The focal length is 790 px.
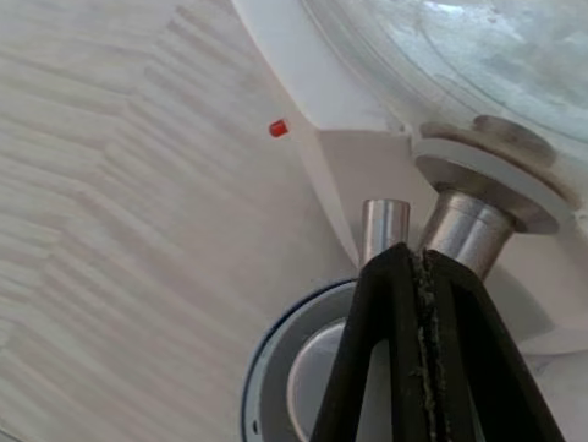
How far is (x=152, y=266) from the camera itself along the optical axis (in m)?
0.406

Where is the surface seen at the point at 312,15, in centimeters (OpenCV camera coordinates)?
(0.4, -4.0, 16.0)

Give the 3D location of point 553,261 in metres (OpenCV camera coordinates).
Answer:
(0.054, 0.008, 0.161)

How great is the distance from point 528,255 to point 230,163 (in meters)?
0.262

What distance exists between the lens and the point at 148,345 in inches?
15.66

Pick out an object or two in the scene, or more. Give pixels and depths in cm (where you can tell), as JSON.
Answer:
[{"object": "tap", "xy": [460, 225], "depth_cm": 13.9}, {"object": "cup", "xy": [306, 376]}]

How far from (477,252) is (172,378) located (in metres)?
0.280

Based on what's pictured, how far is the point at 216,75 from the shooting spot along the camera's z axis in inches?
16.62

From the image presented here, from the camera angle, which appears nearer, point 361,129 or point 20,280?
point 361,129

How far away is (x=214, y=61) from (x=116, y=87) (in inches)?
2.10

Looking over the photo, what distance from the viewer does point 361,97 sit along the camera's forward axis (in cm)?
15.5

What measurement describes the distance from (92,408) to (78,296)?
0.057 metres

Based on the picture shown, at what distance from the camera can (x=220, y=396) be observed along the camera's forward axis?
387 millimetres

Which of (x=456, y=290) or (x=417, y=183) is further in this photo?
(x=417, y=183)

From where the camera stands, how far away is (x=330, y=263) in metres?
0.392

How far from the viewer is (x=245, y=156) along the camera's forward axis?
0.411 metres

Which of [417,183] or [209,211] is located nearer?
[417,183]

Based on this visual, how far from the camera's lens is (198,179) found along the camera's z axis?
41.2cm
